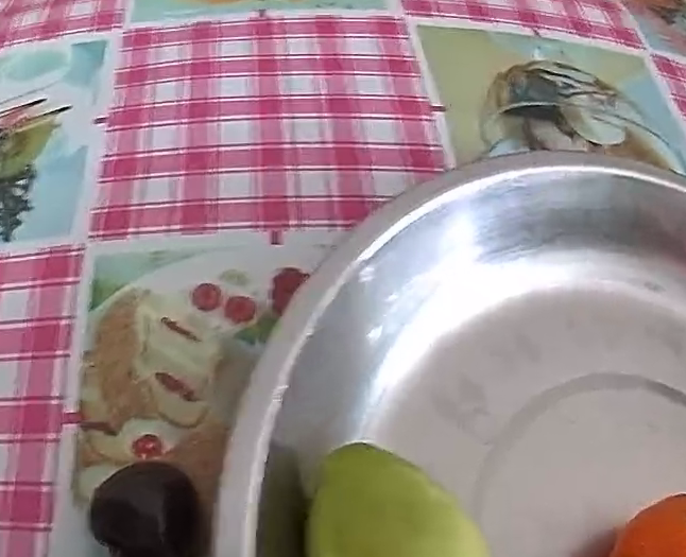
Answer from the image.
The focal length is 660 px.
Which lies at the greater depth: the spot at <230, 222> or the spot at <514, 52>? the spot at <514, 52>
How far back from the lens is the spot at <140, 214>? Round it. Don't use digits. twenty-one centimetres
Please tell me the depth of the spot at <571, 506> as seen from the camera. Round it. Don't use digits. seventeen centimetres
